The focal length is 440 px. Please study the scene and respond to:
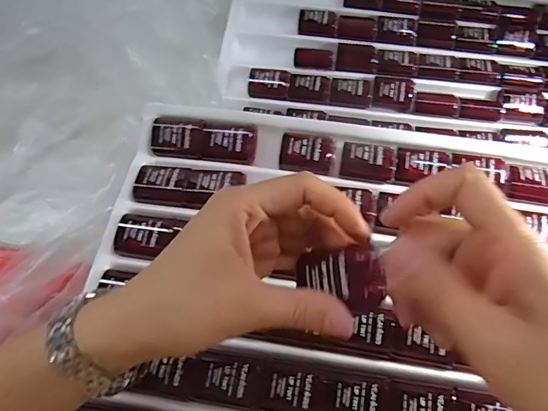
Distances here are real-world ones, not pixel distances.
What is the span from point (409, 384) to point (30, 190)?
41.6 centimetres

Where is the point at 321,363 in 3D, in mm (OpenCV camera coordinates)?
(31, 98, 285)

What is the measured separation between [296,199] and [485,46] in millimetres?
360

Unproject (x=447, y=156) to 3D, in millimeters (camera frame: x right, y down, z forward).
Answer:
(133, -38, 326)

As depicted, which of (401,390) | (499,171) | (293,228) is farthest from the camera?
(499,171)

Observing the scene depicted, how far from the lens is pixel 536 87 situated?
1.361ft

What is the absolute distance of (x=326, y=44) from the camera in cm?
46.1

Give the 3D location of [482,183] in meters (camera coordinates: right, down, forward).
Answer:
(0.088, -0.009, 0.177)

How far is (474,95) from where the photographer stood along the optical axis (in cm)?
42.0

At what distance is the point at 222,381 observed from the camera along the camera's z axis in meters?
0.286

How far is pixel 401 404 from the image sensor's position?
270 mm

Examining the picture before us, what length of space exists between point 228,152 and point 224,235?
15.3 centimetres

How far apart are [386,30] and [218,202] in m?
0.340

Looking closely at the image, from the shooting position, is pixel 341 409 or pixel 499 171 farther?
pixel 499 171

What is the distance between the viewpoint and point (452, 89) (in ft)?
1.385

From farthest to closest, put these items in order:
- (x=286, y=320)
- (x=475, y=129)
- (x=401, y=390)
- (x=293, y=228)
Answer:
(x=475, y=129) → (x=401, y=390) → (x=293, y=228) → (x=286, y=320)

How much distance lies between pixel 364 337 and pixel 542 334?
0.141 metres

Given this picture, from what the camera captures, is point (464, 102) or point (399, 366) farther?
point (464, 102)

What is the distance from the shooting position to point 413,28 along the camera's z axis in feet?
1.483

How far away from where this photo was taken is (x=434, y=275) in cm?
17.5

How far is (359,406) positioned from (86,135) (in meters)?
0.372

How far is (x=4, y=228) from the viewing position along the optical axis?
1.563 feet

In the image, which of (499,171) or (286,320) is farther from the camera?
(499,171)
